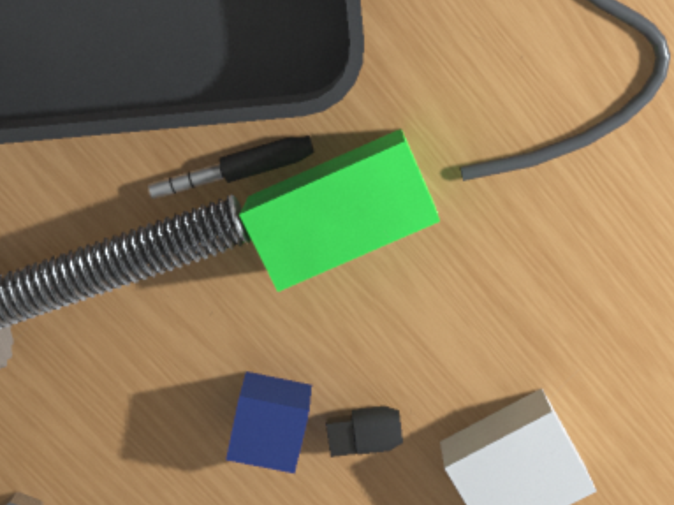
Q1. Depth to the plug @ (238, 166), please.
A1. 0.418 metres

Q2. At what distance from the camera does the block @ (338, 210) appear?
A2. 0.398 metres

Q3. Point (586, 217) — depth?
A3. 0.432 metres

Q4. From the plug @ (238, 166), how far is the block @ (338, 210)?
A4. 0.047 metres

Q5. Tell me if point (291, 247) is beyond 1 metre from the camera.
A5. no

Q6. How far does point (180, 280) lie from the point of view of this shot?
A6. 0.441 metres

